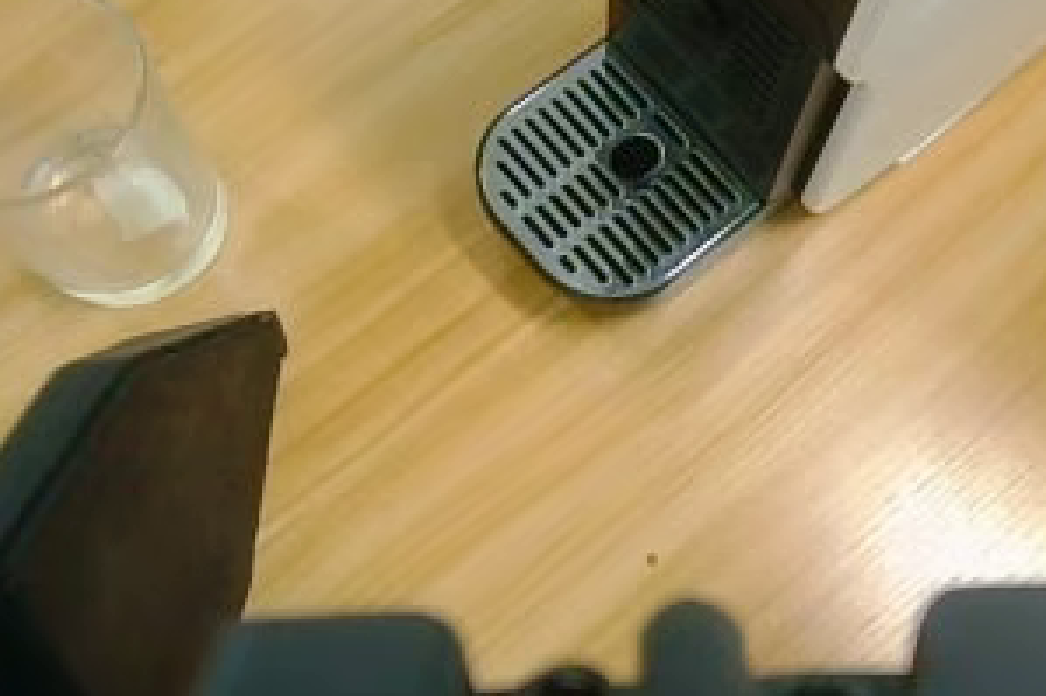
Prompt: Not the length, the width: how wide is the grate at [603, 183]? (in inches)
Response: approx. 3.2 inches

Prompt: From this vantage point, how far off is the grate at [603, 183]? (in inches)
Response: approx. 14.0 inches

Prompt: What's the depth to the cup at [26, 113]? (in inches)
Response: approx. 13.2 inches

